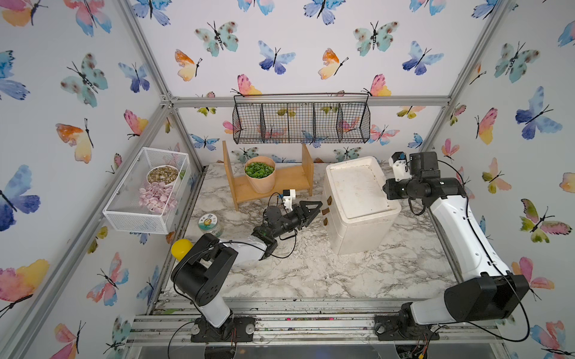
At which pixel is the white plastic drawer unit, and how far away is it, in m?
(361, 220), 0.731 m
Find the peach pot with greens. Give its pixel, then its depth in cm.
(260, 171), 93.8 cm
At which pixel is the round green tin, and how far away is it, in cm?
(207, 222), 92.1 cm
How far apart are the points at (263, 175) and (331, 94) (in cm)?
45.6
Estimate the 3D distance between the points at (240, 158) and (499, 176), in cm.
111.2
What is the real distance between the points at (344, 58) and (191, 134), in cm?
77.4
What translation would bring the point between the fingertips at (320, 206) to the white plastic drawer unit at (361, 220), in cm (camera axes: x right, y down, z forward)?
12.4, 3.7, -7.4
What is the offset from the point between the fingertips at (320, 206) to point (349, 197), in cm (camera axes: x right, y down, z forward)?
10.1, -3.5, 0.1
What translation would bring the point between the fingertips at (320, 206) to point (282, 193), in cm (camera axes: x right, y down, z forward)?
-13.8, -4.9, 0.5
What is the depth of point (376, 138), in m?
1.147
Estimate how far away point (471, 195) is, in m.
0.864
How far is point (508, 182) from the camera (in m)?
0.711
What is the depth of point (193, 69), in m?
0.870
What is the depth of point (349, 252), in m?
0.925
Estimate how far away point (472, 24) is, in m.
0.753
